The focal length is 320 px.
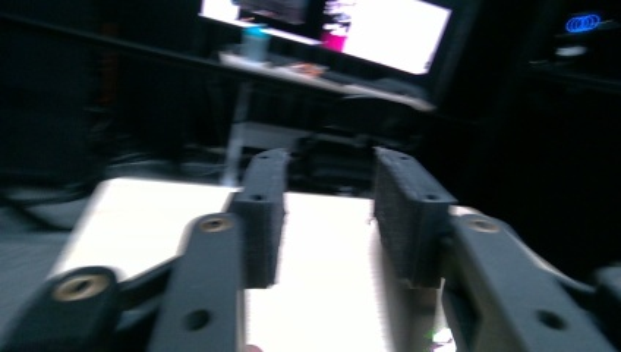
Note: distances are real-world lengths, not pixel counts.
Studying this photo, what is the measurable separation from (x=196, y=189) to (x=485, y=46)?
1.582m

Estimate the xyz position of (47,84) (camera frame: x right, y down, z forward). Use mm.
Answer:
(-1011, -352, 1216)

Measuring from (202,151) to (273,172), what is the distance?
2146 millimetres

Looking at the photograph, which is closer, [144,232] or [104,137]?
[144,232]

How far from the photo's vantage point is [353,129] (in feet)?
4.556

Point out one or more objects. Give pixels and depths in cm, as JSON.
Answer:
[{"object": "table", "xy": [147, 220], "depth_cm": 43.5}]

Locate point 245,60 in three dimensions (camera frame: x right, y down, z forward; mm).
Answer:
(-318, -572, 1584)

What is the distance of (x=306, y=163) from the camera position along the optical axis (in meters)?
1.405

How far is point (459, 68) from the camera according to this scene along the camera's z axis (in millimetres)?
1563

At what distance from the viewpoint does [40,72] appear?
1194 mm

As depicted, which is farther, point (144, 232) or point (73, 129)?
point (73, 129)

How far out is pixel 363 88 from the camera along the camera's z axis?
5.732ft

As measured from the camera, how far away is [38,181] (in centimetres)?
135.3

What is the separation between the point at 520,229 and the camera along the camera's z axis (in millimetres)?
1274

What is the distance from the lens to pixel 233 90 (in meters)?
1.945

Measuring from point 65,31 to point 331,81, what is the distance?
45.43 inches

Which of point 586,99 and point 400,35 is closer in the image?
point 586,99

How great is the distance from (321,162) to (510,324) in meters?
1.345
